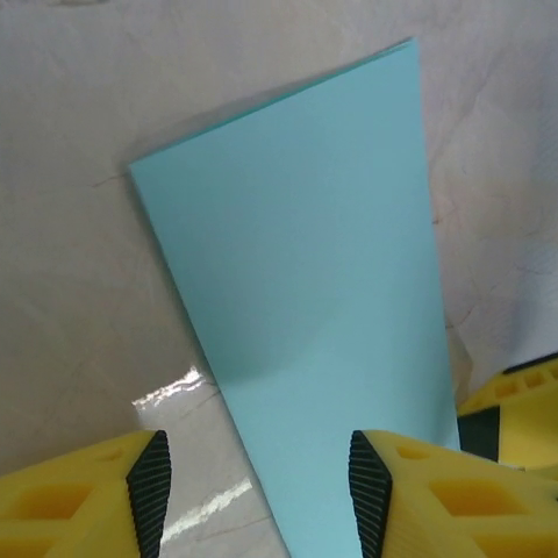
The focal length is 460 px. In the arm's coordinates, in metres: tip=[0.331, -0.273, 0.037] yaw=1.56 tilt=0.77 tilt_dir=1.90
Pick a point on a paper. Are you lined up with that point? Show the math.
Paper: pixel (288, 212)
Where the gripper would land if lowered straight down: (207, 421)
Gap right in the image: about 0.024 m
Gap up in the image: about 0.047 m
Image right, in the arm's axes = (cos(yaw), sin(yaw)) = (cos(1.56), sin(1.56)) = (0.011, 1.000)
Image up, in the arm's axes = (-sin(yaw), cos(yaw)) = (-1.000, 0.011)
Move = gap right * image right + gap up * image up = 0.024 * (0.011, 1.000) + 0.047 * (-1.000, 0.011) = (-0.047, 0.025) m
Target = tip + move = (0.331, -0.273) + (-0.047, 0.025) = (0.284, -0.248) m
Length of the move = sqrt((-0.047)^2 + 0.025^2) = 0.053 m
Lined up (within 0.02 m)? 0.053 >= 0.02, so no
